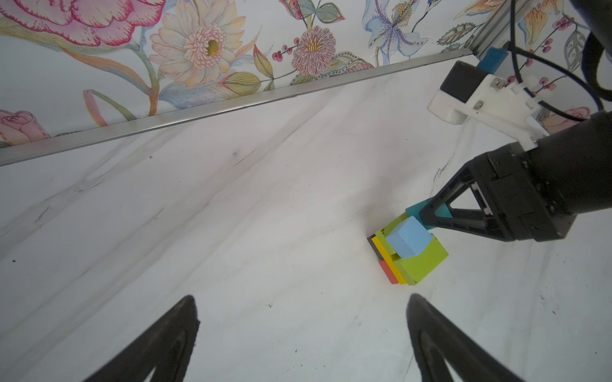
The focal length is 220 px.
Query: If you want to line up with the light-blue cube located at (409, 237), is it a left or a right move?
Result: Right
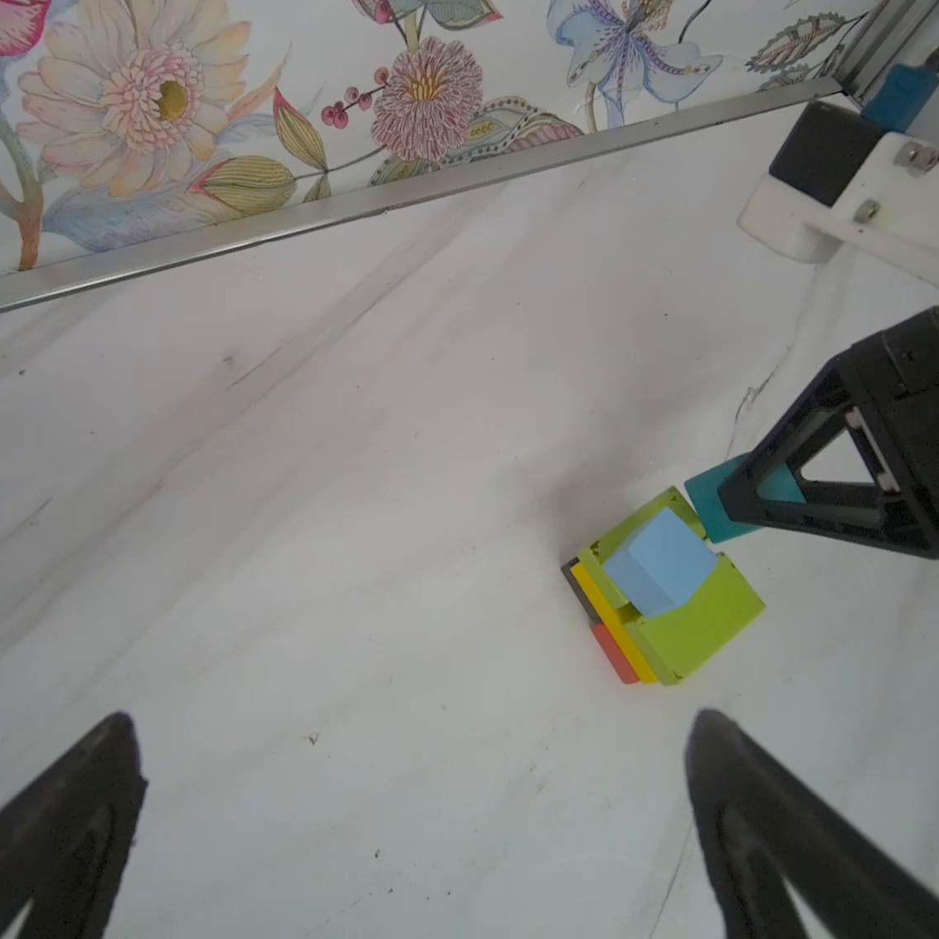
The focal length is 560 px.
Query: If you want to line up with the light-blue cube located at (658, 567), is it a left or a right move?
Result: Right
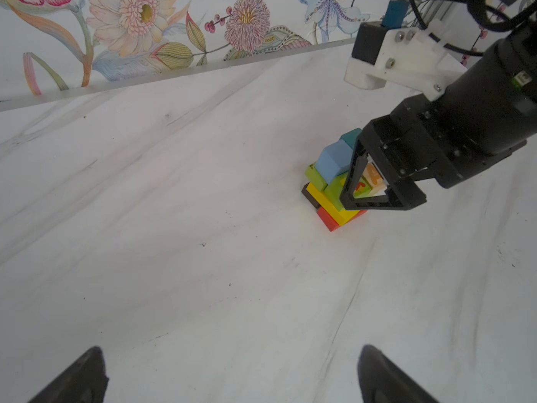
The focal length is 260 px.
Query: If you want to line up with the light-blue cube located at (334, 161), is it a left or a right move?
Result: Right
